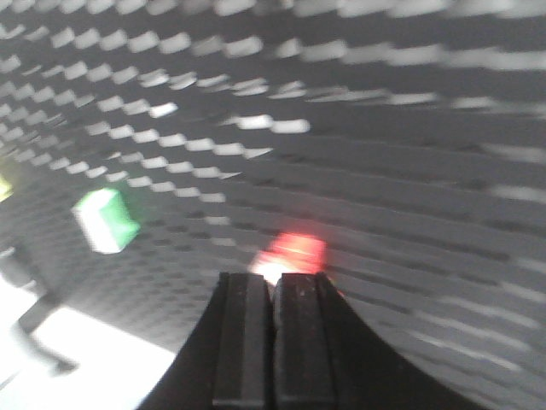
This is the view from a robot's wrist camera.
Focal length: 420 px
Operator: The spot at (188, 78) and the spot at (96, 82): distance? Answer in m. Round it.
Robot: 0.06
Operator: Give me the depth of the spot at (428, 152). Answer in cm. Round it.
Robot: 16
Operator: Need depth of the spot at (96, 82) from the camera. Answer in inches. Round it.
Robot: 9
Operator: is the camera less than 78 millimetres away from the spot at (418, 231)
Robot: No.
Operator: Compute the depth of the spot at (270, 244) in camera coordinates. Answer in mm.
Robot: 233
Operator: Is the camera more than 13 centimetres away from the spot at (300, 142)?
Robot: Yes.
